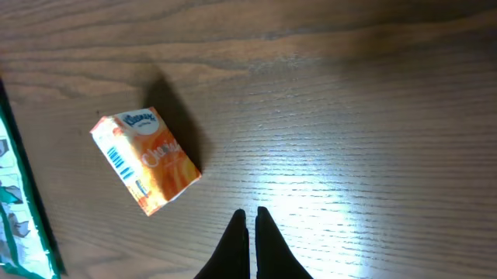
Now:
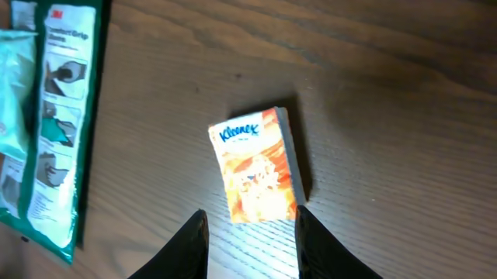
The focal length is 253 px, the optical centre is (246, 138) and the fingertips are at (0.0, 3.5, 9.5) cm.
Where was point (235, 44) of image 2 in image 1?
[85, 90]
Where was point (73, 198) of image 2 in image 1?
[41, 240]
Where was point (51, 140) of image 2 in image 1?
[8, 203]
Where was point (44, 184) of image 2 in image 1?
[18, 237]
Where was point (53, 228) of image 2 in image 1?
[40, 266]
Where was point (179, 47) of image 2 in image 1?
[56, 104]
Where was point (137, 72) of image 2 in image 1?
[41, 132]
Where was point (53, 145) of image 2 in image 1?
[10, 206]
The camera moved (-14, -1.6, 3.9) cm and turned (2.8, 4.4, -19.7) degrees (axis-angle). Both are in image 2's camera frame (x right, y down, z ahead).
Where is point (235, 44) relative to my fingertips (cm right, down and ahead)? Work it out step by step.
In image 1: (85, 90)
Lens distortion: small
Without the rotation = (85, 90) rotated by (-2.8, -4.4, 19.7) degrees = (84, 44)
Parallax in x = 84 - 235 = -151 px
Pixels from centre = 84 - 246 = -162 px
Depth = (focal length · move right - pixels from centre · move ahead) / parallax = (253 · (-14) - (-162) · 3.9) / (-151) = (-3542 - (-631.8)) / (-151) = -2910.2 / (-151) = 19.3 cm
Right of the camera = (x - centre x) · depth / focal length = (235 - 246) · 19.3 / 253 = -0.8 cm
Down from the camera = (y - centre y) · depth / focal length = (44 - 138) · 19.3 / 253 = -7.2 cm
From the fingertips = (right, down, depth) - fingertips = (-0.8, -7.2, 19.3) - (0.0, 3.5, 9.5) = (-0.8, -10.7, 9.8) cm
Between the fingers? no
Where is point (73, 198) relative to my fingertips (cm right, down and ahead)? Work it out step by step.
In image 1: (41, 240)
Lens distortion: small
Without the rotation = (41, 240) rotated by (-2.8, -4.4, 19.7) degrees = (-24, 177)
Parallax in x = -24 - 73 = -97 px
Pixels from centre = -24 - 246 = -270 px
Depth = (focal length · move right - pixels from centre · move ahead) / parallax = (253 · (-14) - (-270) · 3.9) / (-97) = (-3542 - (-1053)) / (-97) = -2489 / (-97) = 25.7 cm
Right of the camera ≈ -17.8 cm
Down from the camera ≈ 6.2 cm
From the fingertips = (right, down, depth) - fingertips = (-17.8, 6.2, 25.7) - (0.0, 3.5, 9.5) = (-17.8, 2.7, 16.2) cm
Between the fingers? no
